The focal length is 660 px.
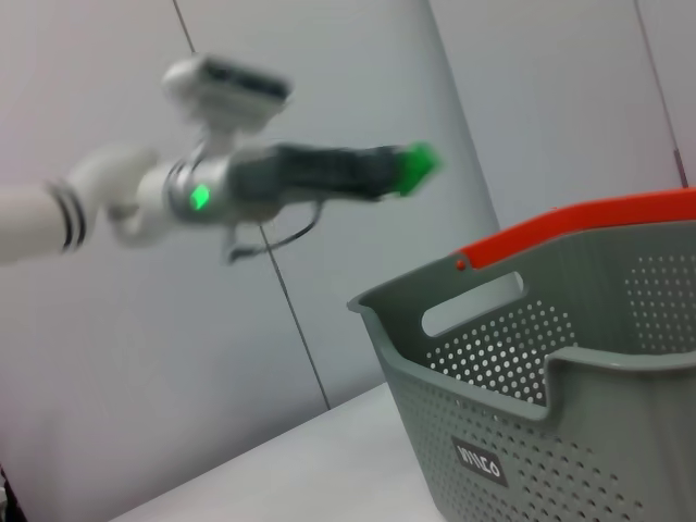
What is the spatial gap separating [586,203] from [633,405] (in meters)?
0.377

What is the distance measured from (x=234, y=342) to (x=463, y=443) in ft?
1.721

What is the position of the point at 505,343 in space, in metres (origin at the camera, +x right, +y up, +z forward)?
(0.142, -0.075, 0.622)

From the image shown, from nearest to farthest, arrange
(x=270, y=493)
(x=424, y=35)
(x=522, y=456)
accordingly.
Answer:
1. (x=522, y=456)
2. (x=270, y=493)
3. (x=424, y=35)

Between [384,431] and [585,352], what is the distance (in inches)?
20.66

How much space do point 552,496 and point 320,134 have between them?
656 millimetres

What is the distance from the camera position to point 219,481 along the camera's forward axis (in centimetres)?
80.2

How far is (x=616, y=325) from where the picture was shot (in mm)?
619

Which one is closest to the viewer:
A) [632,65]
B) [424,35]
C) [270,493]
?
[632,65]

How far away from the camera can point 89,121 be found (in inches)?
32.23

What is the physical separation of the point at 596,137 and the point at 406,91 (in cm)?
33.6

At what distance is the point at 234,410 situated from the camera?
0.899 metres

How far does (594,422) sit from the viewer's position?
0.289 metres

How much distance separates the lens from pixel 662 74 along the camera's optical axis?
562 mm

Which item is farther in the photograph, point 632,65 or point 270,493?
point 270,493

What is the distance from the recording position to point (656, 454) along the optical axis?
0.267m

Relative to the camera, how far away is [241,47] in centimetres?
87.0

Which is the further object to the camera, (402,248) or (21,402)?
(402,248)

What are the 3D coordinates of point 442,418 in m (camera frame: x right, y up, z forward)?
(0.059, -0.103, 0.441)

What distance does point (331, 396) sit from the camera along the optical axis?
941 millimetres

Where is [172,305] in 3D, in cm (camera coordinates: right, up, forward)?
(-23.8, -5.4, 86.3)

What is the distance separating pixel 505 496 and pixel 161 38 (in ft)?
2.286

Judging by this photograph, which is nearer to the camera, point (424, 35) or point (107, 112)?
point (107, 112)
